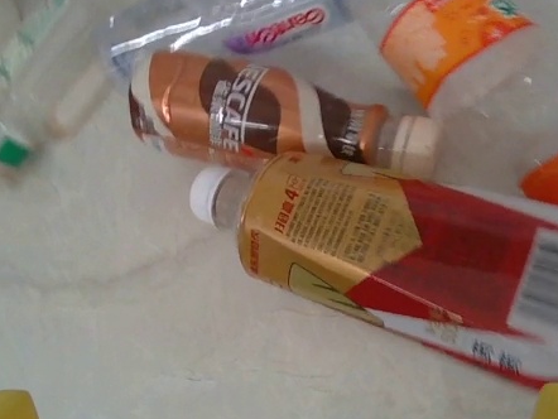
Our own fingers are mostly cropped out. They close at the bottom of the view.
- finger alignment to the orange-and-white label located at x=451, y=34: right by 7.3 cm and up by 5.3 cm
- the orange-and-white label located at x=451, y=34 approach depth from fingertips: 16.0 cm
